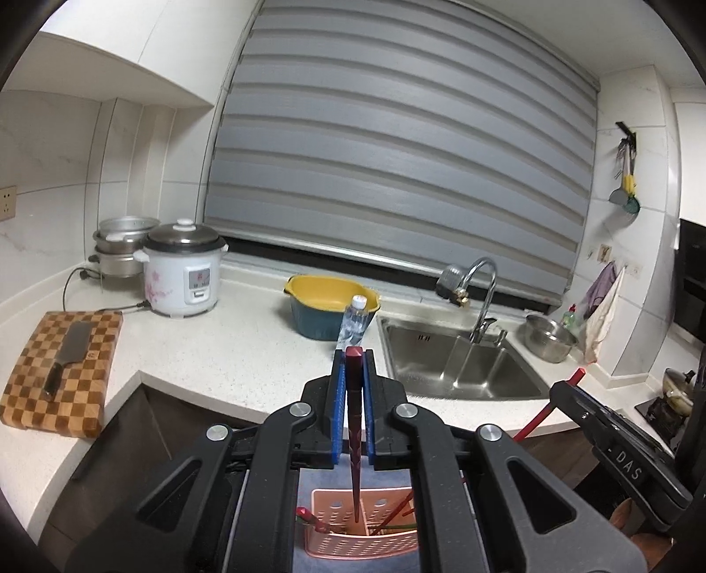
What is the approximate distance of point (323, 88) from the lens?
79.5 centimetres

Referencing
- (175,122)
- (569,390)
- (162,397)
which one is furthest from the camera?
(175,122)

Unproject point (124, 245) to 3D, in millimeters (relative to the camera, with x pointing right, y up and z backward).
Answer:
(-679, 120, -584)

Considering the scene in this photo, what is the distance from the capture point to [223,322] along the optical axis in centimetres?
70.2

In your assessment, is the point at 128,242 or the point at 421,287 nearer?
the point at 128,242

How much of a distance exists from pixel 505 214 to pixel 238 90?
117.4cm

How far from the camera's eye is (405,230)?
98.2cm

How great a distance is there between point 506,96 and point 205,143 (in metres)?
1.224

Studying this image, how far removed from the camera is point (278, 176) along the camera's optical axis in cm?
90.4

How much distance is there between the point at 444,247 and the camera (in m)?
1.005

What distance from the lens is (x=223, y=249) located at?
0.733m

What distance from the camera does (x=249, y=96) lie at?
78.9 centimetres

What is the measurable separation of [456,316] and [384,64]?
104.0cm

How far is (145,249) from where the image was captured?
0.562 metres

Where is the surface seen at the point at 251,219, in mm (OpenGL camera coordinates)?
(-384, 251, -950)

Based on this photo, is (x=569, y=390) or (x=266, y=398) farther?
(x=266, y=398)

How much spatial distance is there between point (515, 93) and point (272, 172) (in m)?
1.074

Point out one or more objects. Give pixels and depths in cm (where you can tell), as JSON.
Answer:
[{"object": "dark red chopstick", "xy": [354, 441]}, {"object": "pink utensil holder", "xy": [362, 536]}, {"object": "white counter", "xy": [247, 348], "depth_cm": 62.2}]
